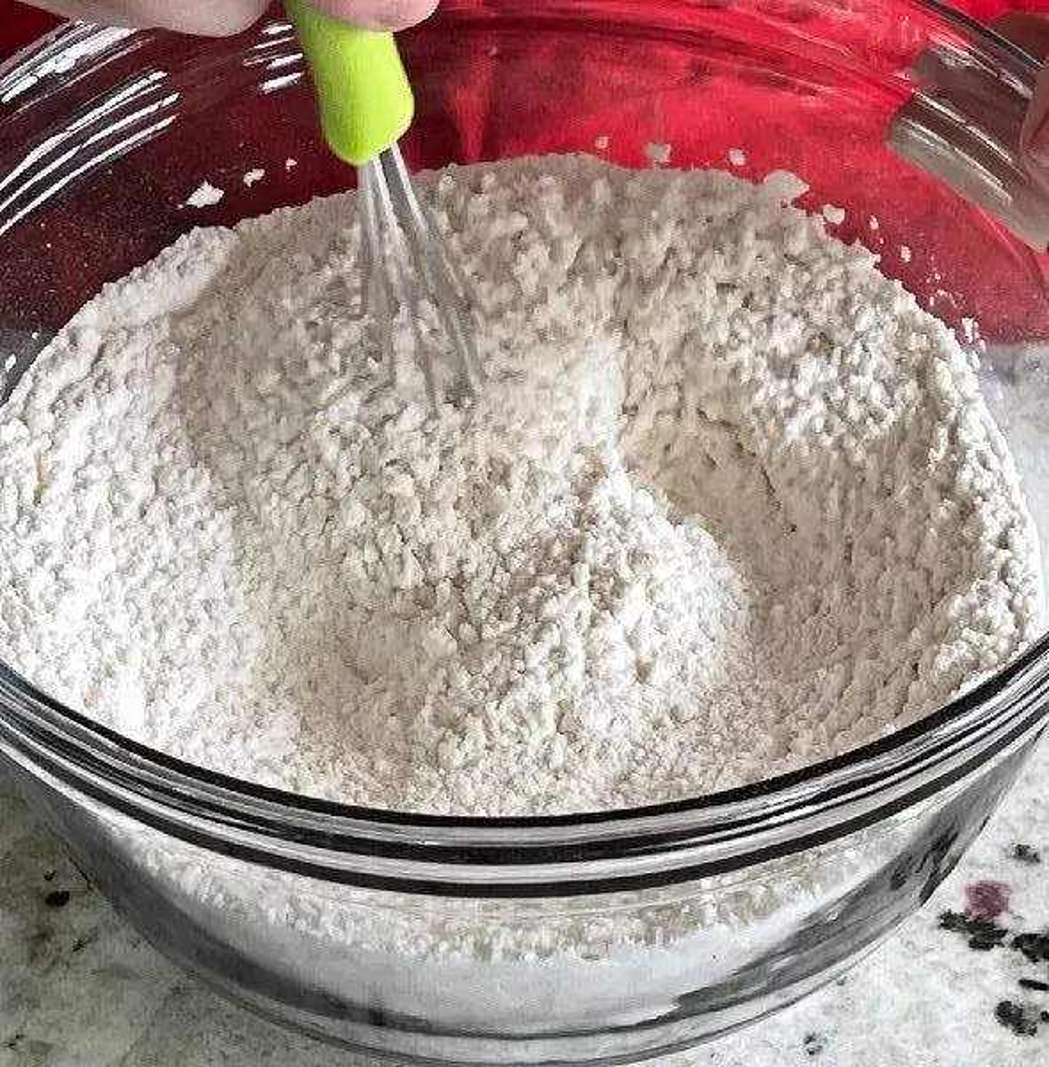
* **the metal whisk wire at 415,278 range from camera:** 56.3 centimeters
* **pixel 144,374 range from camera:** 55.8 centimeters
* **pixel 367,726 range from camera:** 51.9 centimeters
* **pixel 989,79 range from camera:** 56.6 centimeters
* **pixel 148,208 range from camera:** 59.1 centimeters
